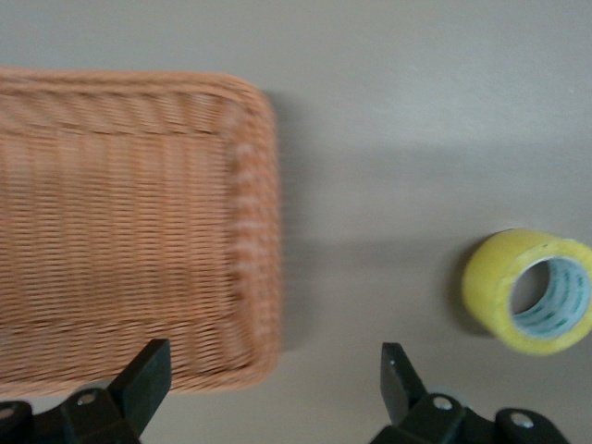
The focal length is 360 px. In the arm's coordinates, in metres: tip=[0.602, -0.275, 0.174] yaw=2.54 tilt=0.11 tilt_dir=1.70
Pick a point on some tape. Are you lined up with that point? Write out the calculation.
Tape: at (549, 327)
Where the gripper would land: (274, 282)
Gap right in the image ≈ 0.258 m
Gap up in the image ≈ -0.069 m
Image right, in the arm's axes = (cos(yaw), sin(yaw)) = (cos(2.54), sin(2.54)) = (-0.824, 0.566)
Image up, in the arm's axes = (-sin(yaw), cos(yaw)) = (-0.566, -0.824)
Move = gap right × image right + gap up × image up = 0.258 × (-0.824, 0.566) + (-0.069) × (-0.566, -0.824) = (-0.174, 0.203) m
Goal = tip + move = (0.602, -0.275) + (-0.174, 0.203) = (0.428, -0.072) m
Distance to move = √((-0.174)² + 0.203²) = 0.267 m
Lined up (within 0.02 m)? 0.267 ≥ 0.02, so no
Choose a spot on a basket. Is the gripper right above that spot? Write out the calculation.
Basket: at (141, 212)
Where the gripper would land: (274, 282)
Gap right in the image ≈ -0.116 m
Gap up in the image ≈ 0.050 m
Image right, in the arm's axes = (cos(yaw), sin(yaw)) = (cos(2.54), sin(2.54)) = (-0.824, 0.566)
Image up, in the arm's axes = (-sin(yaw), cos(yaw)) = (-0.566, -0.824)
Move = gap right × image right + gap up × image up = -0.116 × (-0.824, 0.566) + 0.050 × (-0.566, -0.824) = (0.067, -0.107) m
Goal = tip + move = (0.602, -0.275) + (0.067, -0.107) = (0.669, -0.382) m
Distance to move = √(0.067² + (-0.107)²) = 0.126 m
Lined up (within 0.02 m)? 0.126 ≥ 0.02, so no
